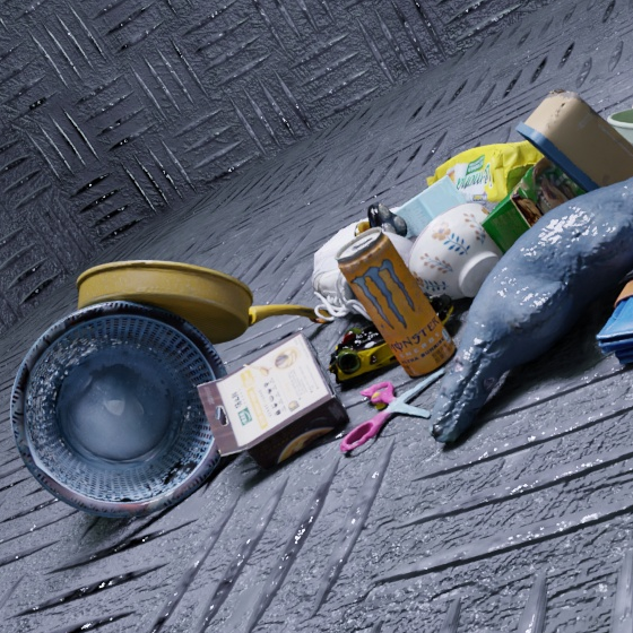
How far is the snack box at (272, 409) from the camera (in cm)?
106.1
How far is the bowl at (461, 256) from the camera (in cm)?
113.0
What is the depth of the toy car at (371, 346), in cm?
111.1
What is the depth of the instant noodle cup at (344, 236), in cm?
148.5
